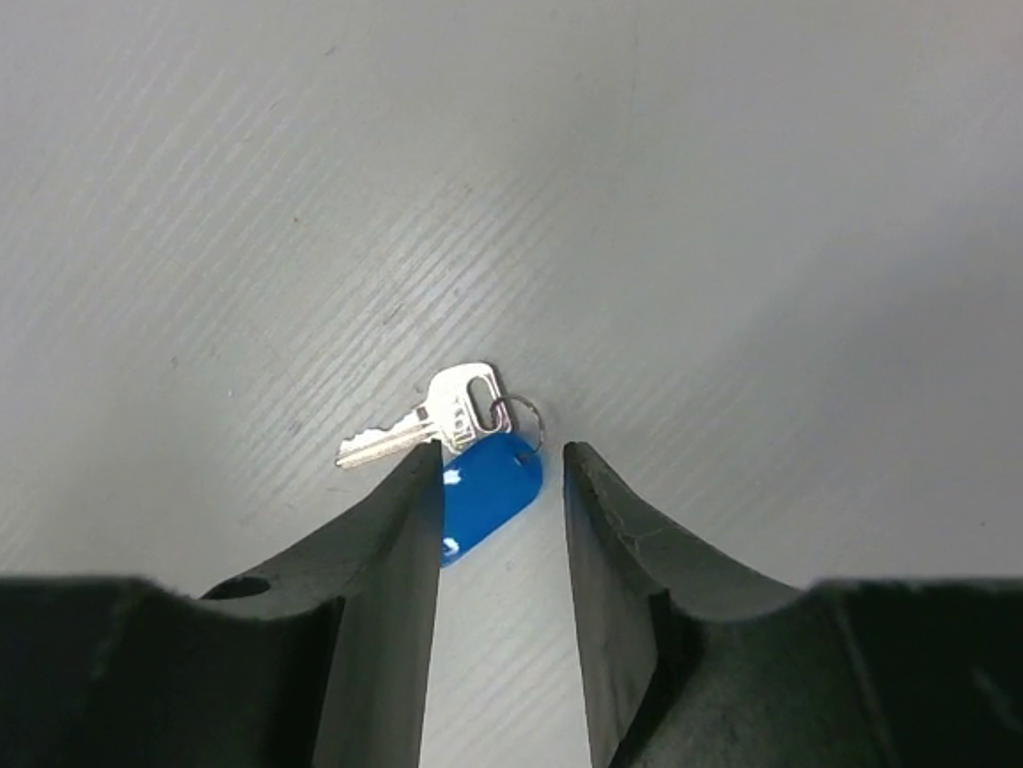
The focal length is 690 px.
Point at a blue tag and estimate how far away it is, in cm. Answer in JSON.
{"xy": [495, 479], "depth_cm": 18.4}
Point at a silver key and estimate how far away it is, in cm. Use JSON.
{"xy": [447, 417], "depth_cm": 19.1}
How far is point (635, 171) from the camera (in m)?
0.176
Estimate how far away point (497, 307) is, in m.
0.186
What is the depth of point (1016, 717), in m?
0.030
